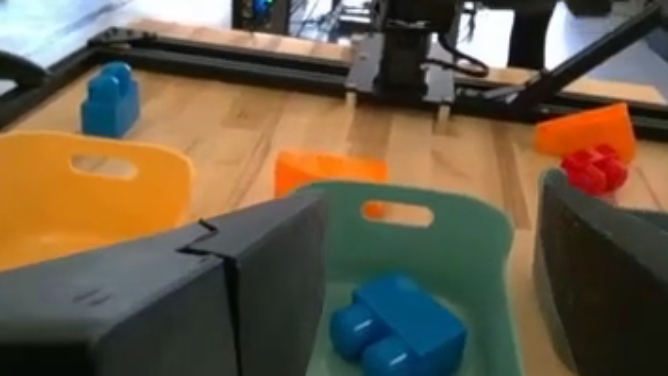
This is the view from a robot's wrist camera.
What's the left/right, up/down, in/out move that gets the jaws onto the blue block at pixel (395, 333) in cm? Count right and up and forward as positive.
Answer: -0.1, -18.9, 19.1
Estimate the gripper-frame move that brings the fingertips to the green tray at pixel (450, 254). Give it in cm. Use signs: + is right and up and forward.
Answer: 3.8, -17.9, 25.6
